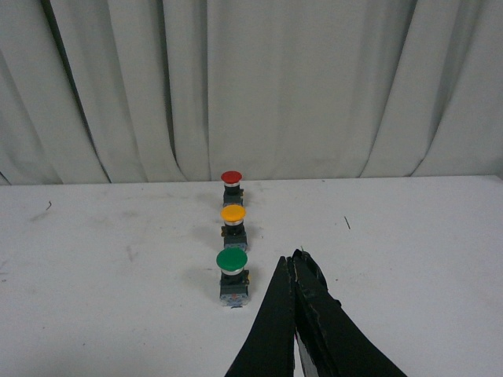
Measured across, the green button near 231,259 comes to 1.5 inches.
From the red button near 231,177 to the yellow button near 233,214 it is 4.1 inches.
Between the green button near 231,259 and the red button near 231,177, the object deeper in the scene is the red button.
